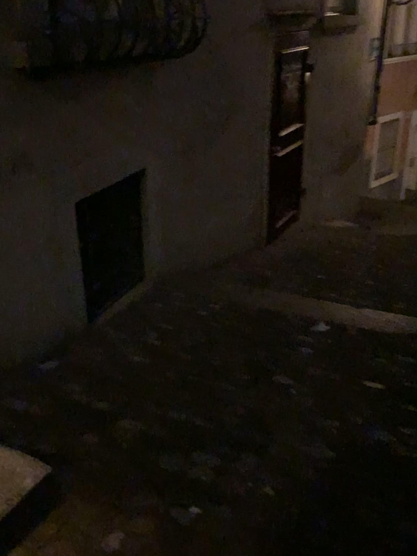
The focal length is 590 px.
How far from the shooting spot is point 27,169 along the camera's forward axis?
2.57 m

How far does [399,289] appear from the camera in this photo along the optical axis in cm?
434

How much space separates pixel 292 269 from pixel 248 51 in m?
1.85

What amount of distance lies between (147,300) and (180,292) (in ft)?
0.88

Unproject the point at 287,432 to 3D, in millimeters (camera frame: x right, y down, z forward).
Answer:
(304, 594, 2301)

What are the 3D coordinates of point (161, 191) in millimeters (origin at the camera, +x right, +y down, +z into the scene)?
(-313, -573, 3931)

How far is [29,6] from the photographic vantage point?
7.78 ft

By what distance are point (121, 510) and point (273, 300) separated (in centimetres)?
216

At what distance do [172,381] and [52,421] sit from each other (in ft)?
1.93

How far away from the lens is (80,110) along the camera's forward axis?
287cm

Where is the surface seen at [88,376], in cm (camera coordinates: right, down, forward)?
(-53, 43, 266)

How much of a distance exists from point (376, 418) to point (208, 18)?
2.93 metres

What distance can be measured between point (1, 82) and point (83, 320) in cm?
137

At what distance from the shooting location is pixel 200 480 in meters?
1.99

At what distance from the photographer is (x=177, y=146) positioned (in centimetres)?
401

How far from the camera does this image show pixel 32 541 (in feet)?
5.50

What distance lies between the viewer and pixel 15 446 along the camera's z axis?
204 cm

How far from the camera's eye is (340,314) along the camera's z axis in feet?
11.7
